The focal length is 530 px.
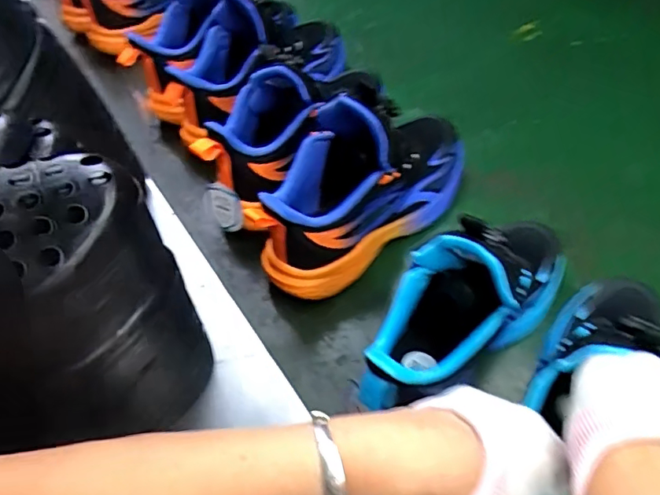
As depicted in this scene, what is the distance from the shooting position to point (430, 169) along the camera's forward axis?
52.0 cm

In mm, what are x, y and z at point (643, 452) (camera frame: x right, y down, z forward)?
(135, 89, 224)

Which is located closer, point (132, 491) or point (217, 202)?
point (132, 491)

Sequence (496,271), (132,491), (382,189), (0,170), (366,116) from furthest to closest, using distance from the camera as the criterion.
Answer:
1. (382,189)
2. (366,116)
3. (496,271)
4. (0,170)
5. (132,491)

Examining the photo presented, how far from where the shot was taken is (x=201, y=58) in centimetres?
62.4

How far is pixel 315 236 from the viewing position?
1.433 ft

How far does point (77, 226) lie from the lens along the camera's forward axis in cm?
27.6

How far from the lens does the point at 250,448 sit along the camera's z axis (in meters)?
0.25

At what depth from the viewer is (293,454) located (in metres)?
0.25

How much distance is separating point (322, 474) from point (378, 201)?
0.26 m

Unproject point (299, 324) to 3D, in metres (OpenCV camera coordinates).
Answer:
(-0.028, 0.069, 0.480)

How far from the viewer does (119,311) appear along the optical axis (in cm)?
31.7

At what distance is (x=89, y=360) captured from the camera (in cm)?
32.3

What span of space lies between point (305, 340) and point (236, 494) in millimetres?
234

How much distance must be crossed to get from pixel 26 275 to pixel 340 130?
0.931ft

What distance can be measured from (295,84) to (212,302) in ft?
0.70

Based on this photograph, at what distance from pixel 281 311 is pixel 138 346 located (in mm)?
159

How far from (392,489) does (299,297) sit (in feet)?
0.84

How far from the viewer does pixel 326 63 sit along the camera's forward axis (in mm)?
665

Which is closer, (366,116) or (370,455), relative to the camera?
(370,455)

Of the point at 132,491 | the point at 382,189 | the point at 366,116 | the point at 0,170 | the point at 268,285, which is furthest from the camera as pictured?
the point at 268,285

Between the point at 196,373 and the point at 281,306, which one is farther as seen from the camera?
the point at 281,306

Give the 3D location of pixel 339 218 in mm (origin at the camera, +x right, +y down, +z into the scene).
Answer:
(8, -24, 435)
